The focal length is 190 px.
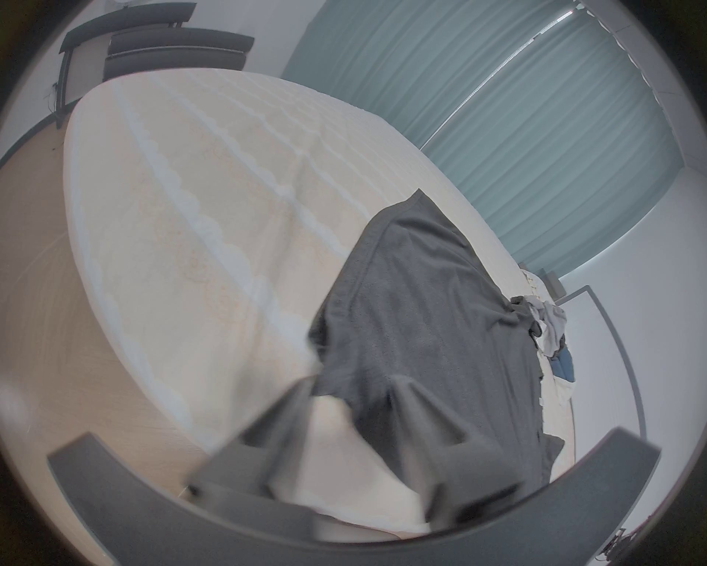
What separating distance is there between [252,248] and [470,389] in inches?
8.98

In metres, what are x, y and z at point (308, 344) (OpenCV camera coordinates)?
(-0.024, 0.034, 0.102)

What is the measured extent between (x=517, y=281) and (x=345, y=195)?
902 mm

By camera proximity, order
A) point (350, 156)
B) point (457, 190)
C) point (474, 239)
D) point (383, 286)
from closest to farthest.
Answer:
point (383, 286)
point (350, 156)
point (474, 239)
point (457, 190)

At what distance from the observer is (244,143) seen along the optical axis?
0.502 ft

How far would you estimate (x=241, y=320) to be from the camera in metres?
0.09

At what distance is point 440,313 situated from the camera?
0.18 metres

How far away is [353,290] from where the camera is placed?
13.1 centimetres

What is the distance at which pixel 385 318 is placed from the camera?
136mm

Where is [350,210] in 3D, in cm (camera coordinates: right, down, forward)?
(-0.2, -7.4, 19.0)

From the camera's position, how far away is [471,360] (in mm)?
178

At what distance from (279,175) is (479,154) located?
5.374 ft

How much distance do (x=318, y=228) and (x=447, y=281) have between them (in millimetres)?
169

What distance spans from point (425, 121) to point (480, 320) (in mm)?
1617

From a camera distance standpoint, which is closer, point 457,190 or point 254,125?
point 254,125

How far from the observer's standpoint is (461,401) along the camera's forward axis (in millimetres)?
142

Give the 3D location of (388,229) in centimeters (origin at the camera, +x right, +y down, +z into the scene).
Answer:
(3.9, -5.8, 20.1)

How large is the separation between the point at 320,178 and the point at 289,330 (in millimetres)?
166

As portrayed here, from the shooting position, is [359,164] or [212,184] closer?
[212,184]

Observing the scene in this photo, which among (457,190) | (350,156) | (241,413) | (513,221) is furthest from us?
(513,221)

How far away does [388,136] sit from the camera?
0.63 m

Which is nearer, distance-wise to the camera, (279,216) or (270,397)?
(270,397)

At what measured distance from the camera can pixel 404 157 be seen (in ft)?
1.71
